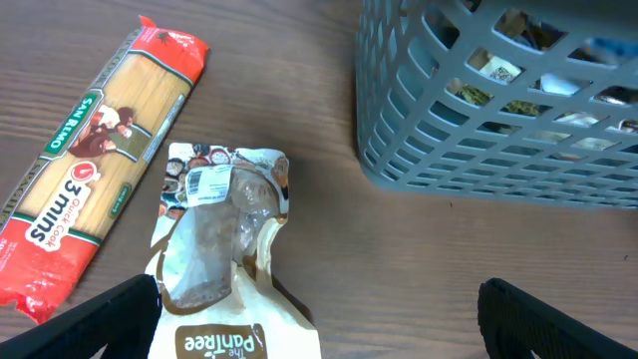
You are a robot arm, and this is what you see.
> Which lies at a shorter distance from the camera: the surface at (100, 260) or the surface at (574, 229)?
surface at (100, 260)
> Not the pixel distance, the real one: how far is the surface at (574, 229) from the surface at (483, 209) (cm)? Leave out the unit.
12.2
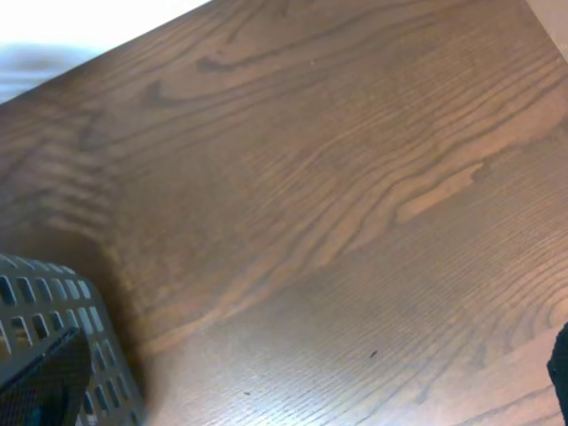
> Which lies at a shorter distance from the camera: the surface at (79, 385) or the surface at (519, 79)?
surface at (79, 385)
> Not the pixel distance, the real one: how far is the surface at (519, 79) from the surface at (79, 385) (cm)? Leave out the unit.
52.2
